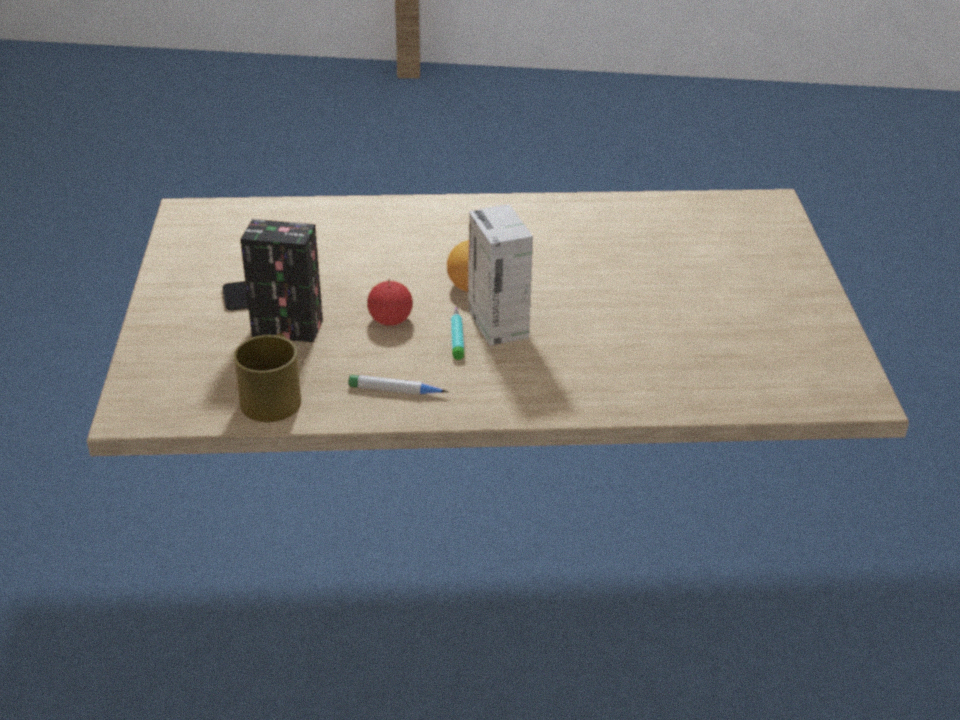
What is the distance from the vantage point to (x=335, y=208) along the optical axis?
213.8cm

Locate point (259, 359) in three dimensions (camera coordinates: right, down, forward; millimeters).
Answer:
(-295, -1, 1718)

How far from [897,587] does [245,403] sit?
1440 millimetres

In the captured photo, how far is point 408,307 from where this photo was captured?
184.1cm

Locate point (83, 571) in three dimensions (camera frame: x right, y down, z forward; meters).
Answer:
(-0.777, 0.414, 2.517)

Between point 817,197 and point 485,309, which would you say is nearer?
point 485,309

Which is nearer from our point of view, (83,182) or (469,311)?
(469,311)

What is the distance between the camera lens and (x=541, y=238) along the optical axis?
2.066 meters

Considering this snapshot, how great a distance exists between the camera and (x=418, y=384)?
172.6cm

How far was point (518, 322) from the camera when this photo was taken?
1820 mm

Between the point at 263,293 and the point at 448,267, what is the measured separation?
0.937ft

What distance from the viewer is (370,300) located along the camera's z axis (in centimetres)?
183.8

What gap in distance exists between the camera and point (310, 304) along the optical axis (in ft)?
5.875

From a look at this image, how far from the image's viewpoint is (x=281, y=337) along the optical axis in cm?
169.8

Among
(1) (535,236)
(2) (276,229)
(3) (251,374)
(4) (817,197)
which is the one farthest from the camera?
(4) (817,197)

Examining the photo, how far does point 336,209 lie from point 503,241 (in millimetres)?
495

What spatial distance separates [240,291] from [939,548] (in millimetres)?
1524
